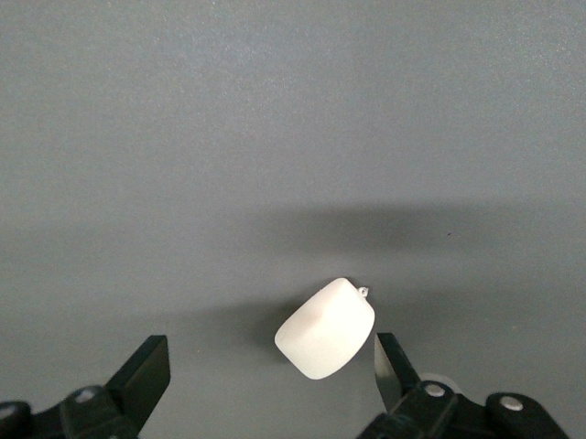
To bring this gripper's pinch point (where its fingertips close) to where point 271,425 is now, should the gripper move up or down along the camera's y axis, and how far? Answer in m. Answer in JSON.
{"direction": "down", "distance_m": 0.090}

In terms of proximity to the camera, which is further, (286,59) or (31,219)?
(31,219)

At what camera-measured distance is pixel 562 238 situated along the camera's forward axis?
231 millimetres

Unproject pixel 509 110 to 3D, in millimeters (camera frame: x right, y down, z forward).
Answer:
(130, -69, 213)

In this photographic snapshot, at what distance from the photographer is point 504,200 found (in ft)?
0.740

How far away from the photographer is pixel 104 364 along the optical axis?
254mm

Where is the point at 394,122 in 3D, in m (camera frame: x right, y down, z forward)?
(0.060, -0.062, 0.215)

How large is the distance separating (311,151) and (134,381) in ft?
0.508

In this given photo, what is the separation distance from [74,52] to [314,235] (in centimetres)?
18.2

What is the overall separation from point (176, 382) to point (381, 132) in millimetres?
225

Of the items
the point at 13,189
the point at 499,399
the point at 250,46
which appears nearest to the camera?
the point at 499,399

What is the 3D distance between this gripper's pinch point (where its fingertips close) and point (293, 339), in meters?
0.058

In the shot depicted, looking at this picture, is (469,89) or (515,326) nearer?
(469,89)

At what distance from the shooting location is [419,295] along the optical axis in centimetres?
24.1

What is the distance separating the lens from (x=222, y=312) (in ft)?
0.803

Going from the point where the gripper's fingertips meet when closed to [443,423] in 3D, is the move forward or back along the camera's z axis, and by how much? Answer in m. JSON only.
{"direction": "back", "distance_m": 0.072}

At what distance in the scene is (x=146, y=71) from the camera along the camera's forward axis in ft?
0.690

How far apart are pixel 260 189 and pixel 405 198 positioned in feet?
0.302

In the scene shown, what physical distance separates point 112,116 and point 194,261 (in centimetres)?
10.3

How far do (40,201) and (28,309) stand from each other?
7.9cm

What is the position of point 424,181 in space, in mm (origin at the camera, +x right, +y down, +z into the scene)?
(81, -26, 223)

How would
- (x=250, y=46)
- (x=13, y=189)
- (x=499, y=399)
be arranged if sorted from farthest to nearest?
(x=13, y=189) > (x=250, y=46) > (x=499, y=399)

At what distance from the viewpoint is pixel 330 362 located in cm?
21.5

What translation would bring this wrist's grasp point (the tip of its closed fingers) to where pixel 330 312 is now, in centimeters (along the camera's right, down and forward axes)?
(3.2, -0.8, 5.4)

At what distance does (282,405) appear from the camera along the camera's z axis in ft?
0.856

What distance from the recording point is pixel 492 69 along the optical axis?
0.208 meters
